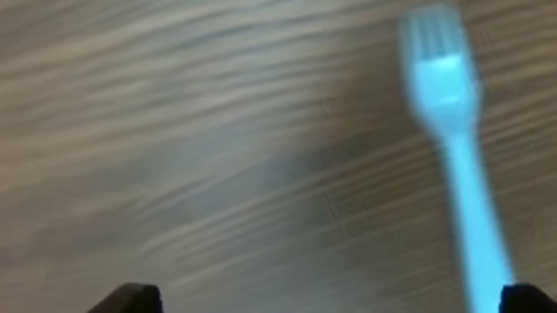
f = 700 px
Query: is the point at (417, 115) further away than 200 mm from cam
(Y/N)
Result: Y
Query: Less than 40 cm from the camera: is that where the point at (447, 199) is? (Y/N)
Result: Y
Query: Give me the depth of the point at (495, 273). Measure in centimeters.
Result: It's about 30.6 cm away.
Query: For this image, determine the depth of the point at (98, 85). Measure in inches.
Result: Around 11.9 in.
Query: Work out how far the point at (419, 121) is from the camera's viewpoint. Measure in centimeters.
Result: 29.7 cm, roughly.
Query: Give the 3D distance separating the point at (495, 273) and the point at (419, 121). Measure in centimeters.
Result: It's about 7.3 cm.
